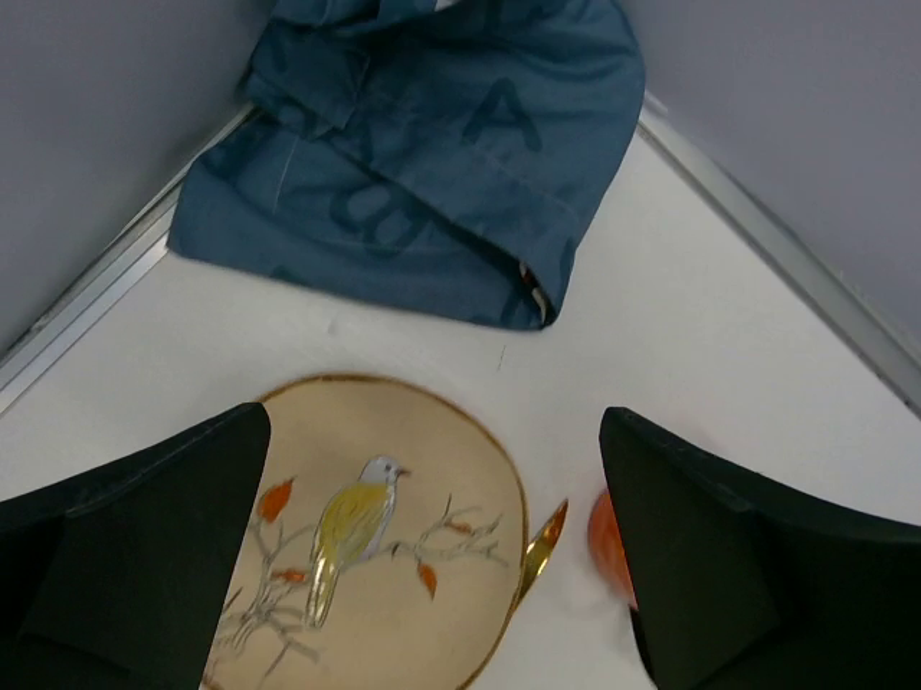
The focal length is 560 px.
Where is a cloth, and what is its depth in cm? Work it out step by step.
Location: (426, 158)
Opposite edges: (256, 104), (613, 175)
Size in the image = sqrt((613 - 256)**2 + (175 - 104)**2) = 364 px
Physical size ~ 23.2 cm
Depth = focal length * physical size / size in the image = 560 * 23.2 / 364 = 35.7 cm
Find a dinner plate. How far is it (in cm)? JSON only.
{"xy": [376, 581], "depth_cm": 33.0}
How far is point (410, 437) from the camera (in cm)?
33.7
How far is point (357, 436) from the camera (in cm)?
33.2
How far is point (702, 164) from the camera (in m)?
0.422
